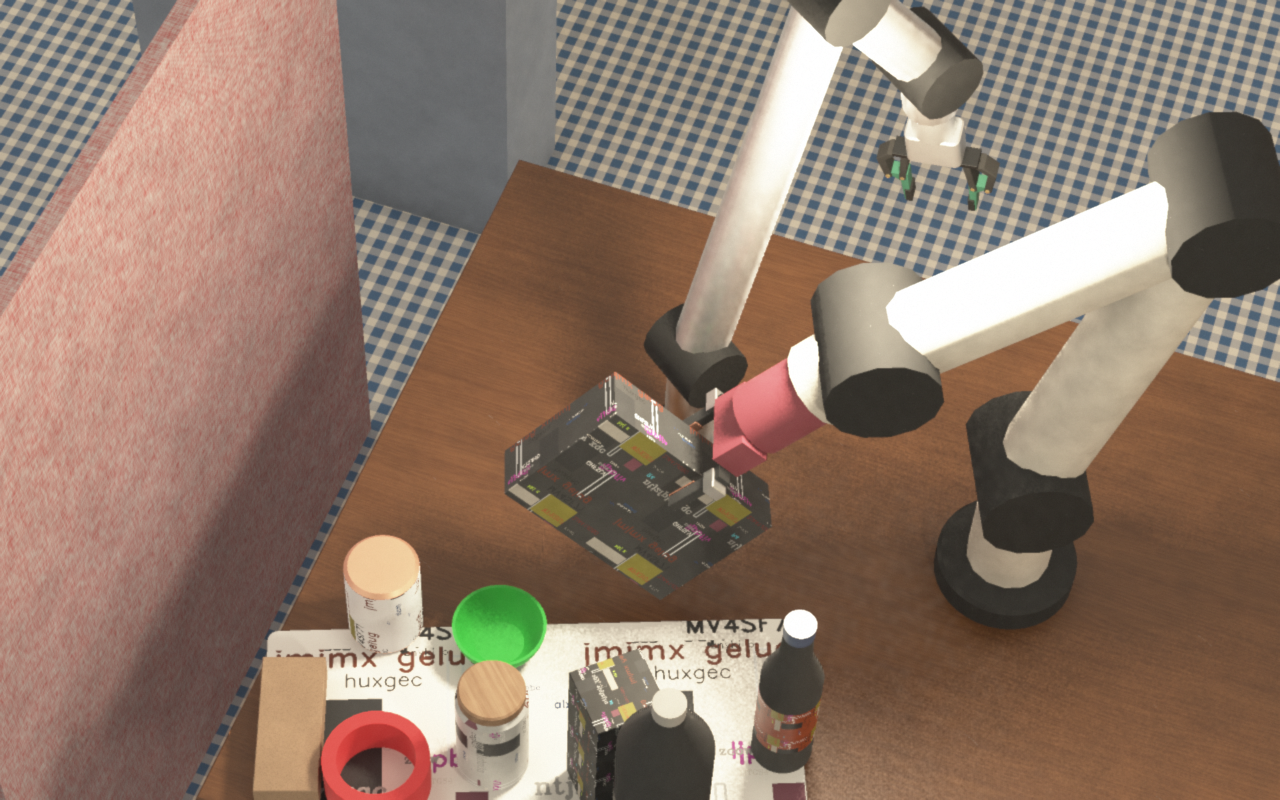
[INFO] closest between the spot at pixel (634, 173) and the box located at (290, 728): the box located at (290, 728)
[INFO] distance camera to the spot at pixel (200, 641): 3.2 m
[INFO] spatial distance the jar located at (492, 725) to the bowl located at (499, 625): 0.2 m
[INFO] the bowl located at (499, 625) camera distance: 2.7 m
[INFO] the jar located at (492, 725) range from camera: 2.5 m
